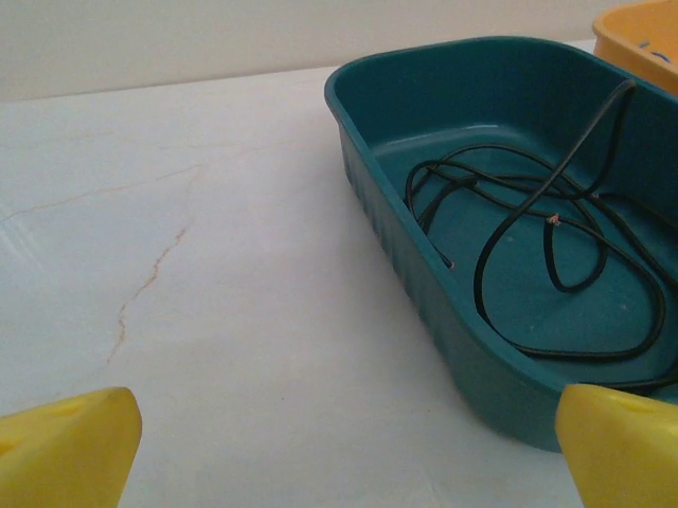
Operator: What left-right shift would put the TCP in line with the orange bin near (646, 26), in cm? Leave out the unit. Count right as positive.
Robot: 23.2
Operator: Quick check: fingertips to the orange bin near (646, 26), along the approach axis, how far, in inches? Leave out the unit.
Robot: 11.6
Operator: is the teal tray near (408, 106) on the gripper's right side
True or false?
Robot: True.
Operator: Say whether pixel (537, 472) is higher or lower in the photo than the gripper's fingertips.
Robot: Lower.
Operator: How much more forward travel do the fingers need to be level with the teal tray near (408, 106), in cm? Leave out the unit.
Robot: 23.2
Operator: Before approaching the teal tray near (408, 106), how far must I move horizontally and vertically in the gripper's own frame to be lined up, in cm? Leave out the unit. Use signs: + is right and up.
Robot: [4.4, 4.0]
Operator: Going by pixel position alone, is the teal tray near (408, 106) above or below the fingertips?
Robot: Above.
